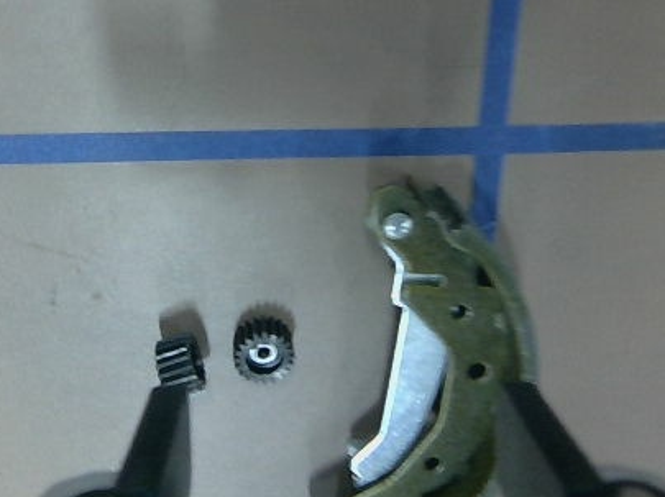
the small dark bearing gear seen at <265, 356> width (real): 2.0 centimeters.
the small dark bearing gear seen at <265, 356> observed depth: 26.4 centimeters.
